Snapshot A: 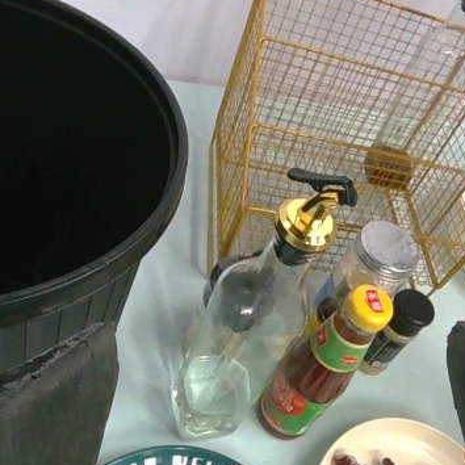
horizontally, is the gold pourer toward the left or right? Right.
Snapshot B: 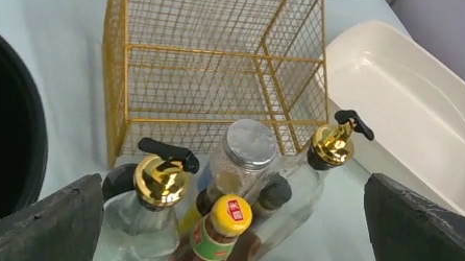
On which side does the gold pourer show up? Right.
